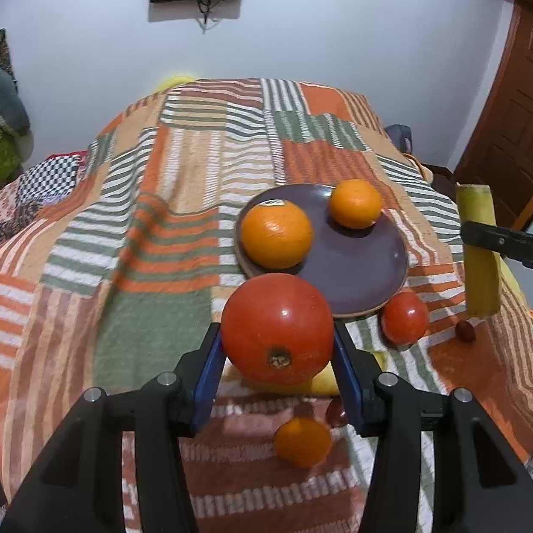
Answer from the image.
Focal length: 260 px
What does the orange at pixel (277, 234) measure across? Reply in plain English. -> Roughly 6.5 centimeters.
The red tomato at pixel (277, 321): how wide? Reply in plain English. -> Somewhere near 4.5 centimeters.
